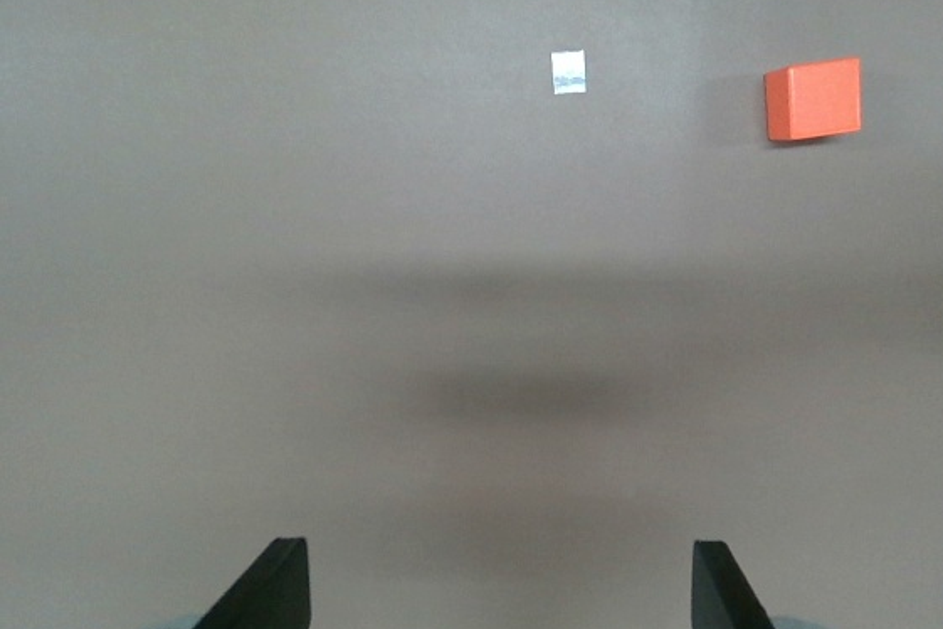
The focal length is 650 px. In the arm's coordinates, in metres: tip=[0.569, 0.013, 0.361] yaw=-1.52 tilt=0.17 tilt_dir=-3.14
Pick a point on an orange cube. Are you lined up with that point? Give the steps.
Orange cube: at (812, 98)
Spot straight below the gripper: (533, 267)
Error right in the image ≈ 0.197 m
Error up in the image ≈ 0.124 m
Image right, in the arm's axes = (cos(yaw), sin(yaw)) = (cos(-1.52), sin(-1.52)) = (0.051, -0.999)
Image up, in the arm's axes = (-sin(yaw), cos(yaw)) = (0.999, 0.051)
Move = error right × image right + error up × image up = 0.197 × (0.051, -0.999) + 0.124 × (0.999, 0.051) = (0.134, -0.190) m
Goal = tip + move = (0.569, 0.013) + (0.134, -0.190) = (0.703, -0.177) m
Distance to move = √(0.134² + (-0.190)²) = 0.232 m
Lined up (within 0.02 m)? 0.232 ≥ 0.02, so no
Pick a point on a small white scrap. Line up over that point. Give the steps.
Small white scrap: at (568, 64)
Spot straight below the gripper: (533, 267)
Error right in the image ≈ 0.031 m
Error up in the image ≈ 0.154 m
Image right, in the arm's axes = (cos(yaw), sin(yaw)) = (cos(-1.52), sin(-1.52)) = (0.051, -0.999)
Image up, in the arm's axes = (-sin(yaw), cos(yaw)) = (0.999, 0.051)
Move = error right × image right + error up × image up = 0.031 × (0.051, -0.999) + 0.154 × (0.999, 0.051) = (0.155, -0.023) m
Goal = tip + move = (0.569, 0.013) + (0.155, -0.023) = (0.724, -0.010) m
Distance to move = √(0.155² + (-0.023)²) = 0.157 m
Already lined up (within 0.02 m)? 0.157 ≥ 0.02, so no
